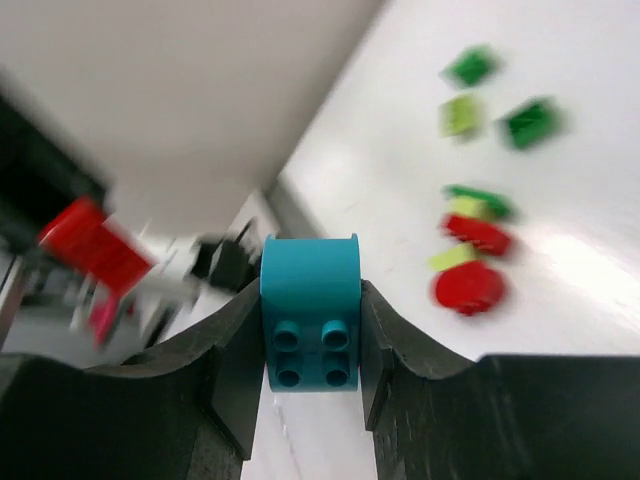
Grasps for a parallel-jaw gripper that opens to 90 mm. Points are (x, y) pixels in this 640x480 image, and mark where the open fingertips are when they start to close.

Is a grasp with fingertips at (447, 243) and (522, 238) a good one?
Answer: Yes

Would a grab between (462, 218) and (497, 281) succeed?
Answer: No

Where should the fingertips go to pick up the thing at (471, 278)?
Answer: [[446, 239], [517, 257]]

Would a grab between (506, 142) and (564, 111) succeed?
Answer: Yes

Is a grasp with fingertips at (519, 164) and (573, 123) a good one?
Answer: No

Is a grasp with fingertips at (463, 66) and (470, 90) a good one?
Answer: Yes

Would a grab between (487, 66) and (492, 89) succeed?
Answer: No

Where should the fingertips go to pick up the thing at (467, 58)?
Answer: [[453, 85], [497, 54]]

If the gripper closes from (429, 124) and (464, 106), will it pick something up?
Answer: No

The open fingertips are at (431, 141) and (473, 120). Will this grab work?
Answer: No

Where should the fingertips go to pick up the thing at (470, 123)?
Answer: [[447, 137], [490, 116]]

